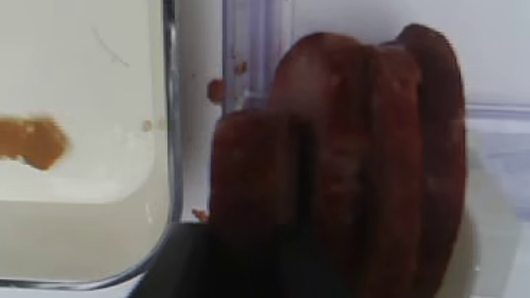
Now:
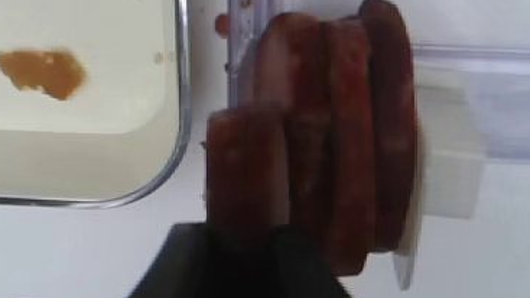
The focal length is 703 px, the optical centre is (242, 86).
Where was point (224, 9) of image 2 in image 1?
[218, 75]
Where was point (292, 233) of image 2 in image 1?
on the gripper
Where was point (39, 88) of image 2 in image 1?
[19, 158]
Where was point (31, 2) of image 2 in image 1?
[10, 68]
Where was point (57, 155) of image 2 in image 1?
[38, 228]
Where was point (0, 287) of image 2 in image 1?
out of view
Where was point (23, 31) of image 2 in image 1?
[2, 98]
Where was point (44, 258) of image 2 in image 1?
out of view
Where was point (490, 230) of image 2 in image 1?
out of view
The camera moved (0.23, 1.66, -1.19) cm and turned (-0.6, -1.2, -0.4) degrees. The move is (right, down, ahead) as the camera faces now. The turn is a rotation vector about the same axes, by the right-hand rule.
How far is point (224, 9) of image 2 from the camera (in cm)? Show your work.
Same point in image 1: (218, 75)
Lens distortion: small
Corrected for the turn = (218, 75) rotated by (0.6, 1.2, 0.4) degrees = (233, 68)
Shift in y = 68 - 9 = 59 px
Pixels from centre = 68 - 86 = -18 px
Depth = (focal length * move down - pixels from centre * move ahead) / shift = (703 * 1.66 - (-18) * (-1.19)) / 59 = (1166.98 - 21.42) / 59 = 1145.56 / 59 = 19.4 cm
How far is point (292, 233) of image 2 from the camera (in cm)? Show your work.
Same point in image 1: it moves with the camera, so can't triangulate
Estimated depth ~ 11.1 cm
